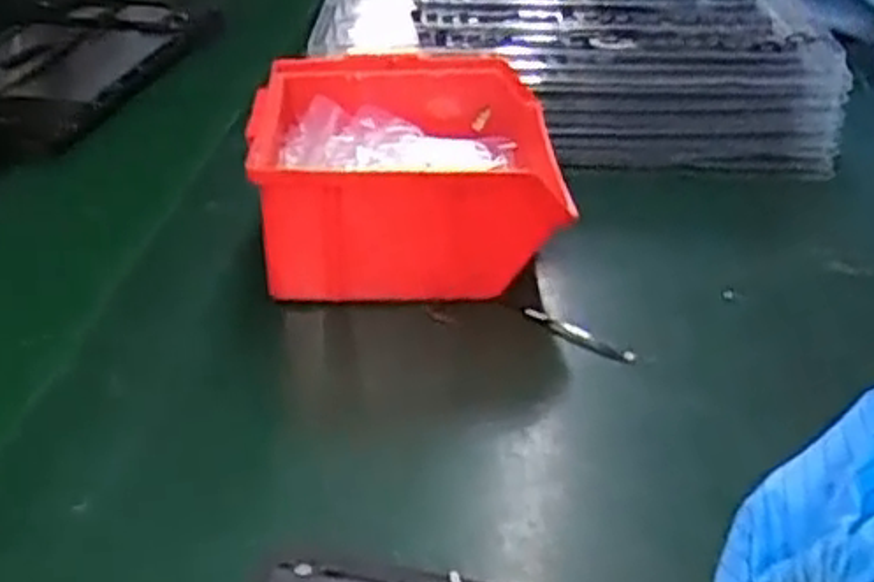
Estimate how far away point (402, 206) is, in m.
0.454
